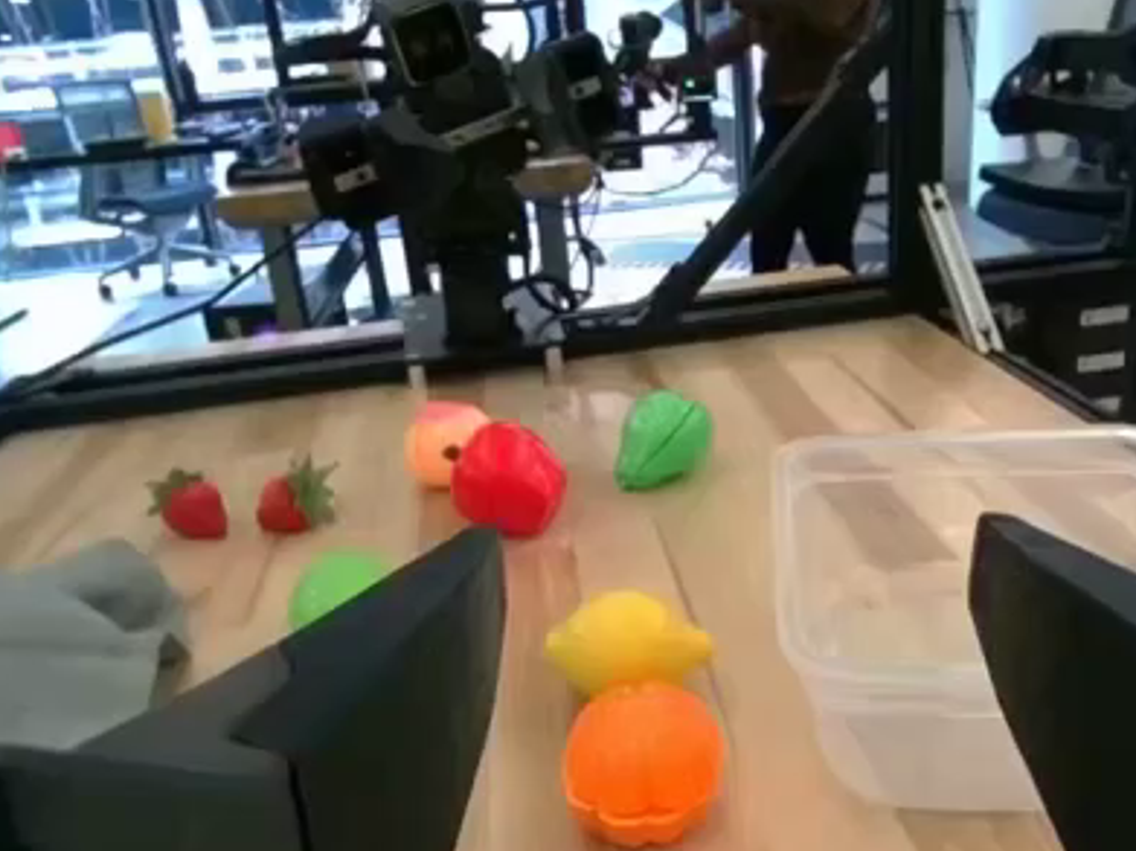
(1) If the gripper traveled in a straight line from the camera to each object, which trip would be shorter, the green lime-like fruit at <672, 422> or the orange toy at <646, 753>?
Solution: the orange toy
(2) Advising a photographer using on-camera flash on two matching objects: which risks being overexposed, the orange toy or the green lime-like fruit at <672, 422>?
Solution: the orange toy
